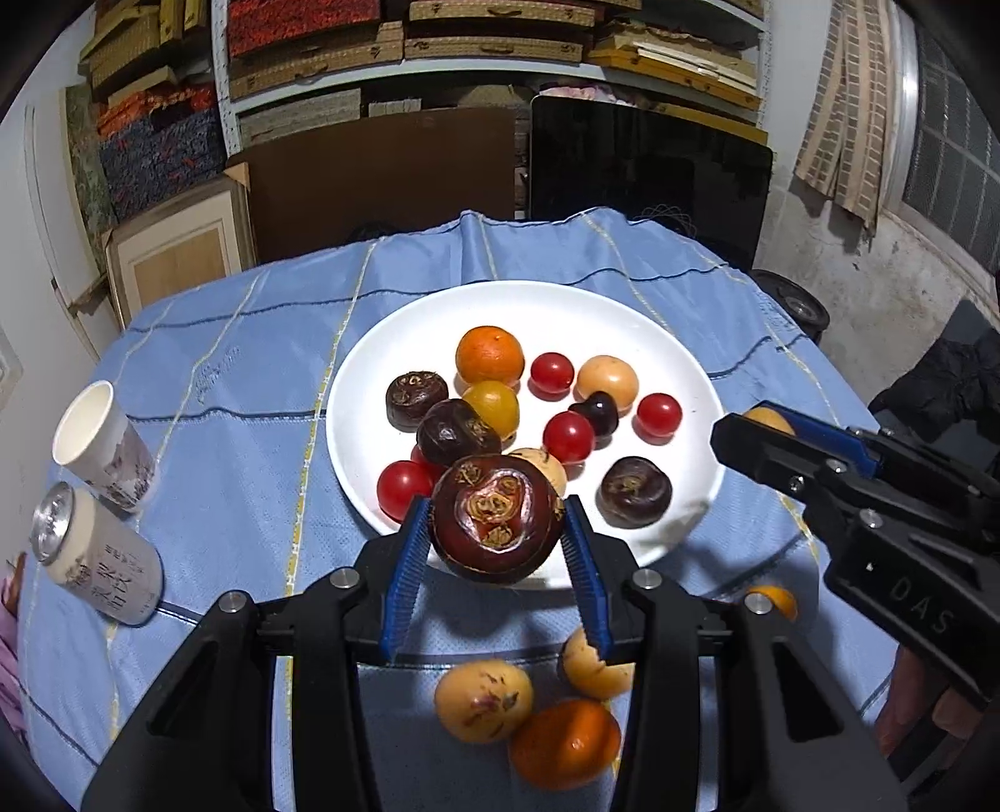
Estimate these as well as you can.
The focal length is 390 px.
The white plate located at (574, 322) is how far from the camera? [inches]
12.4 in
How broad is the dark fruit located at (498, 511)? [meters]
0.038 m
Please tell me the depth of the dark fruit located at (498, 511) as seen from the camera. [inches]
4.2 in
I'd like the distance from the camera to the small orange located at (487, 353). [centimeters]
24.1 cm
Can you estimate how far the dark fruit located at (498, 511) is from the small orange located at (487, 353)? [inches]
5.9 in
